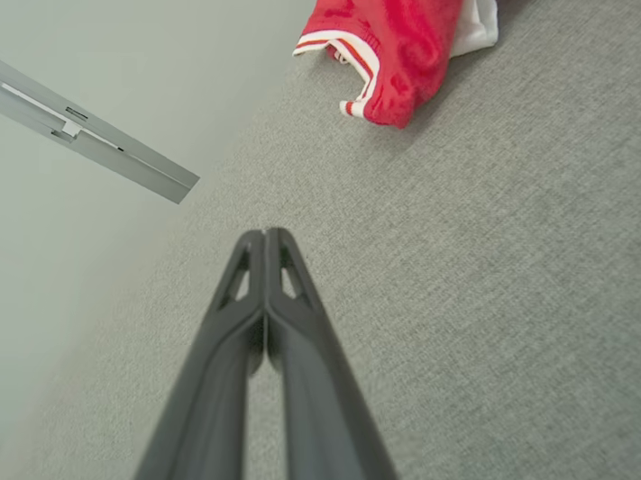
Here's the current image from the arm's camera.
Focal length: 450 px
(1) How far into the scene is the spot at pixel column 268, row 406, counting from the camera?
A) 0.22 meters B) 0.98 meters C) 0.11 meters D) 0.47 meters
Solution: A
(2) How far into the scene is the spot at pixel column 436, row 65, counting from the camera?
A) 0.22 meters B) 0.35 meters C) 0.58 meters D) 0.94 meters
Solution: A
(3) How far into the scene is the spot at pixel column 548, row 263, counting from the camera?
A) 0.17 meters B) 0.48 meters C) 0.28 meters D) 0.82 meters
Solution: A
(4) How far into the scene is the spot at pixel column 423, row 318, counting from the camera?
A) 0.33 meters B) 0.11 meters C) 0.06 meters D) 0.19 meters
Solution: D
